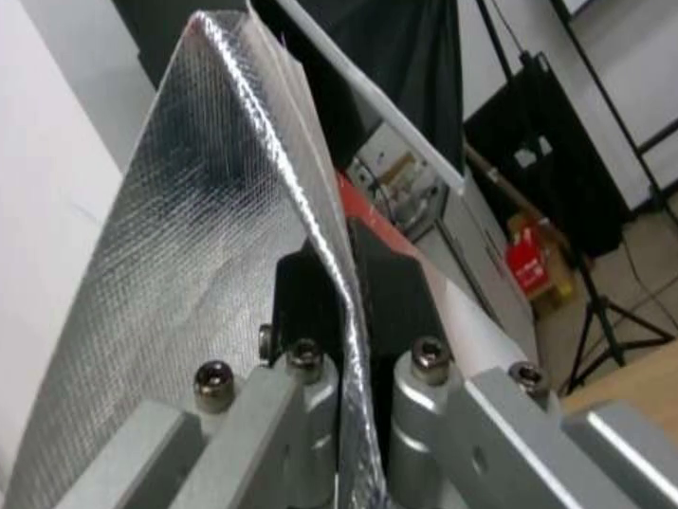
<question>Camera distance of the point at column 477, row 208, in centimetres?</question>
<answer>The depth is 244.2 cm.</answer>
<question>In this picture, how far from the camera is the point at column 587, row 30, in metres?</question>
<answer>Its depth is about 2.326 m.</answer>
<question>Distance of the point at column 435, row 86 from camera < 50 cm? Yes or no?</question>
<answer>No</answer>
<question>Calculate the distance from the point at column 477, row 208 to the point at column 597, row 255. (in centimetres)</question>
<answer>About 65.6 cm.</answer>
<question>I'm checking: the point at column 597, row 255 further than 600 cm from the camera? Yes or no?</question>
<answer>No</answer>
